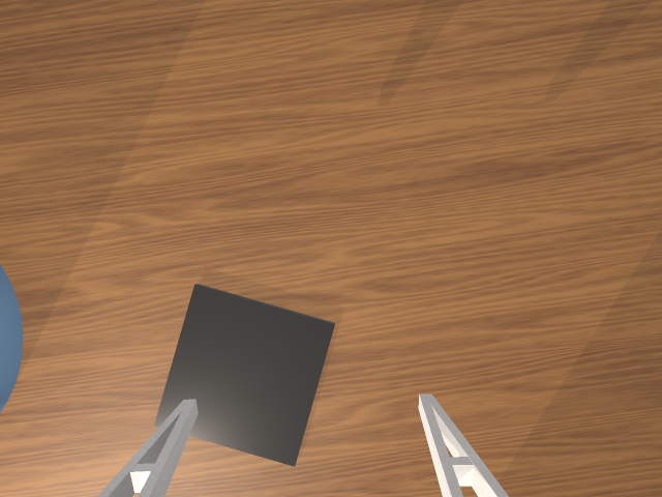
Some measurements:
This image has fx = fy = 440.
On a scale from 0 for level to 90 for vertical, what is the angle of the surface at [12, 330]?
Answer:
89°
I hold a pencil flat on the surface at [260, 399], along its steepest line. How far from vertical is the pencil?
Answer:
90°
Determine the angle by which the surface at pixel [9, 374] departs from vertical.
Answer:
1°
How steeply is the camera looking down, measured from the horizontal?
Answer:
89°
